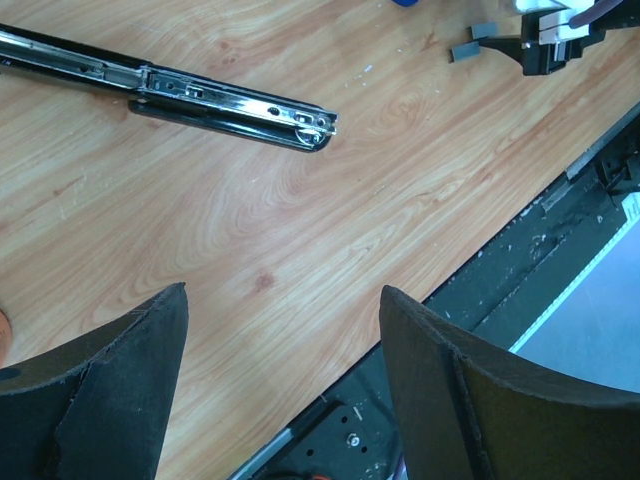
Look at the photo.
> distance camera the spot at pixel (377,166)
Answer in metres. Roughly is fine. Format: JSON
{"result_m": 0.38}
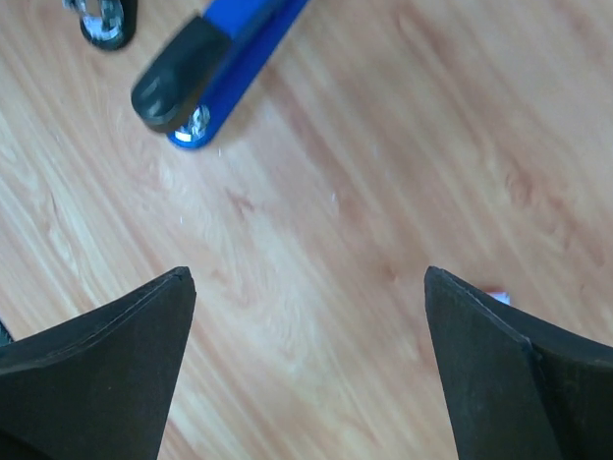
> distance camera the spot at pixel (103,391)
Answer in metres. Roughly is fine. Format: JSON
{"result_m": 0.09}
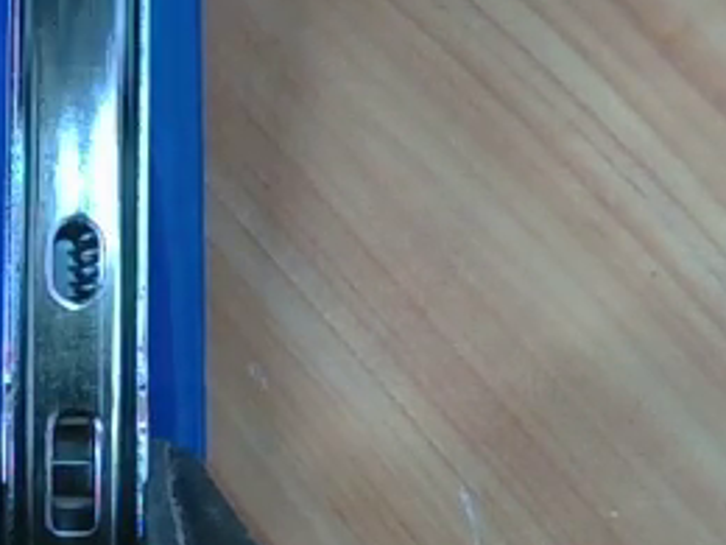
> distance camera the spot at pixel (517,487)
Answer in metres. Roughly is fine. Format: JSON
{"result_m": 0.17}
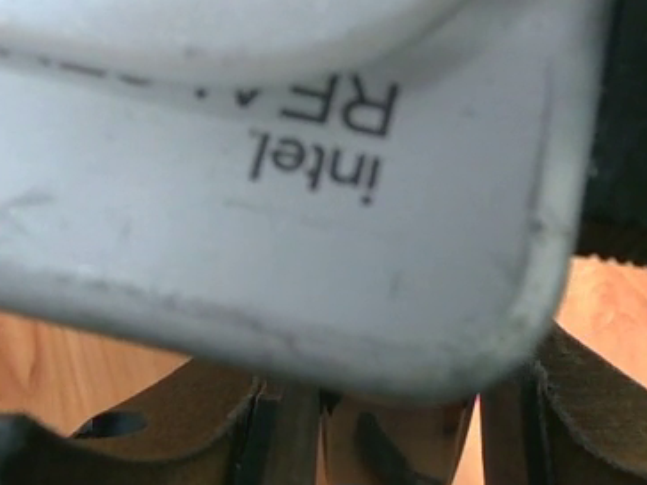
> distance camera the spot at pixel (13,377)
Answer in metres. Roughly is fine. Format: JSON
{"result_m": 0.26}
